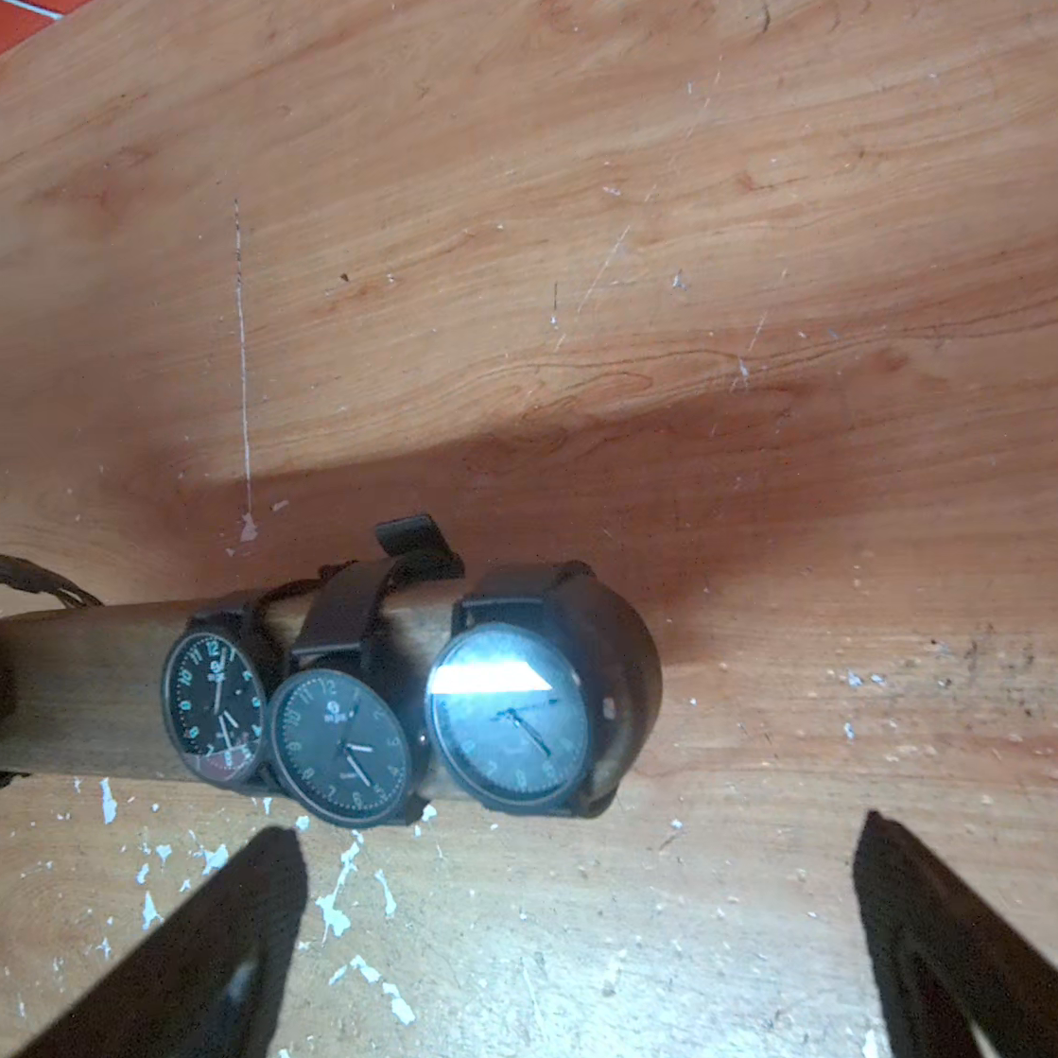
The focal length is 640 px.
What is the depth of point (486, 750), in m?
0.139
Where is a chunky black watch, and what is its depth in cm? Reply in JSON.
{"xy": [220, 669], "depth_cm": 16.8}
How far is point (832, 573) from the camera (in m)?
0.202
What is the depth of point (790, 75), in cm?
23.5
